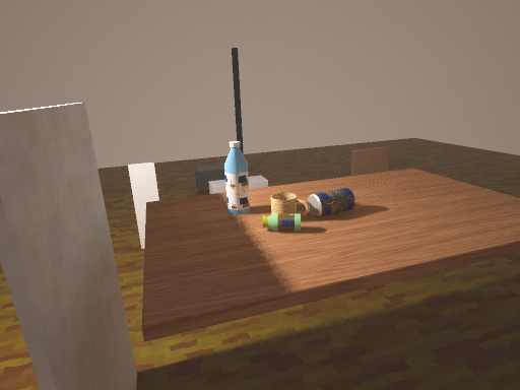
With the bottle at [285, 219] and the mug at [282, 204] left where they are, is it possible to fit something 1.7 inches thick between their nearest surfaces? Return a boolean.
False
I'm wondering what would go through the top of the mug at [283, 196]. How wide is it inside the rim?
2.6 inches.
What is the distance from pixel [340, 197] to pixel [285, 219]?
7.4 inches.
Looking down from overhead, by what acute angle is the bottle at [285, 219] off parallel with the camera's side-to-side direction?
7°.
